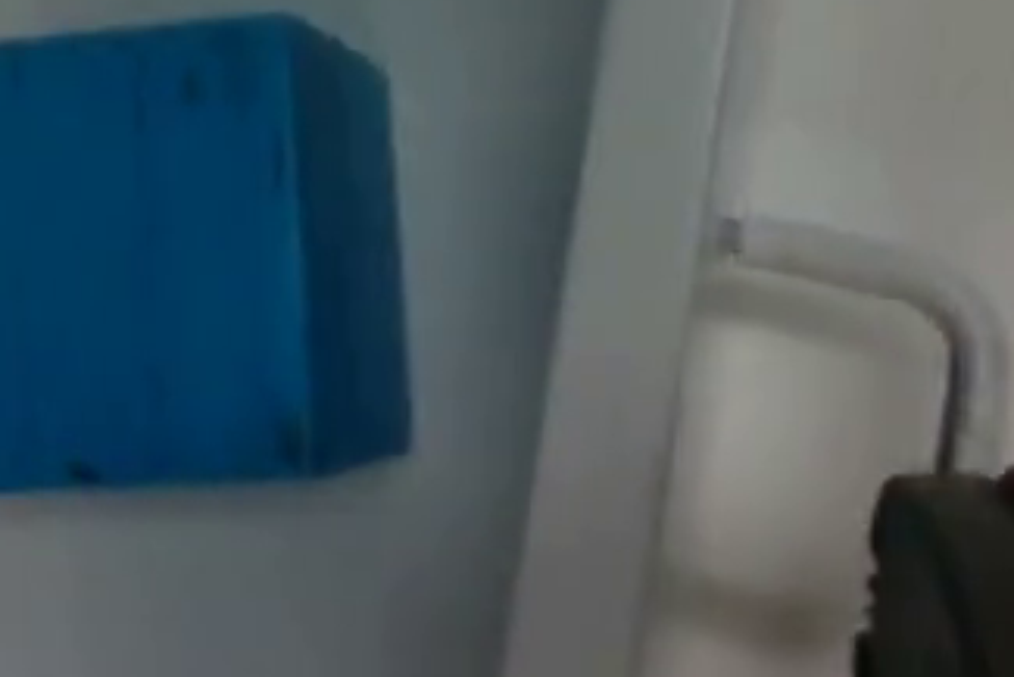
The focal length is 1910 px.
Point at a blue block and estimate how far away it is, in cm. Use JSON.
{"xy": [141, 257], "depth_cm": 21.6}
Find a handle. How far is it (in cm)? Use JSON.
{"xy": [856, 257], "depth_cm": 23.8}
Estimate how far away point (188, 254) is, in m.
0.214
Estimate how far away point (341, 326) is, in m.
0.224
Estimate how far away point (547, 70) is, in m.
0.258
